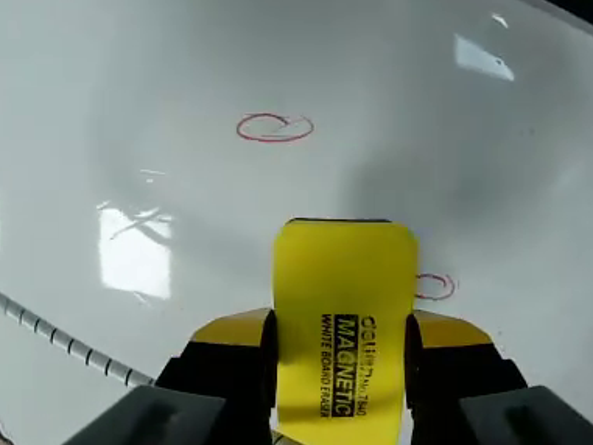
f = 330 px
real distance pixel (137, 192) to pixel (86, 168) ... 5 cm
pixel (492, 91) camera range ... 20 cm
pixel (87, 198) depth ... 20 cm
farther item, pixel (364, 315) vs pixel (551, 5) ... pixel (551, 5)
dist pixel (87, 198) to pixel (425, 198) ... 24 cm
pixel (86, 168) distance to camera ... 20 cm
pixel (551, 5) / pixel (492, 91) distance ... 14 cm
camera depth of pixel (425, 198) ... 21 cm
